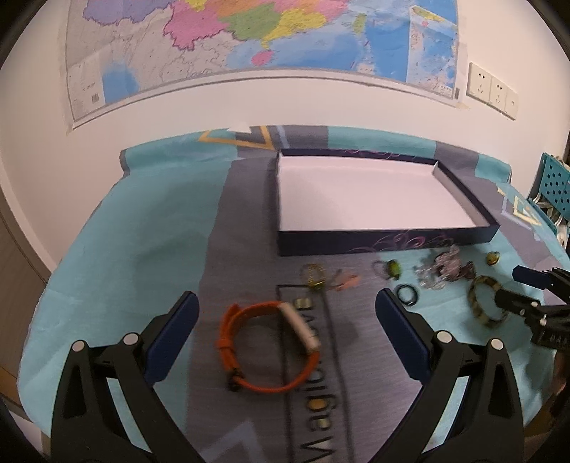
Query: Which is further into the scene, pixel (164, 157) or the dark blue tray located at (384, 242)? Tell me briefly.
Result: Pixel (164, 157), it's more distant.
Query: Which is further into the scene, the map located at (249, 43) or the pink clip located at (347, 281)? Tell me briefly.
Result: The map, it's more distant.
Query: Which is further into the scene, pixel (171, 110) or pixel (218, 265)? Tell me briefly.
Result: Pixel (171, 110), it's more distant.
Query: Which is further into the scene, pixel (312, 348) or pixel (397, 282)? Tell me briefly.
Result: Pixel (397, 282), it's more distant.
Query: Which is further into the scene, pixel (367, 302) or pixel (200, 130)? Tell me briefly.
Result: Pixel (200, 130), it's more distant.
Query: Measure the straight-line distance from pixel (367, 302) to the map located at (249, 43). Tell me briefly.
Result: About 0.42 m apart.
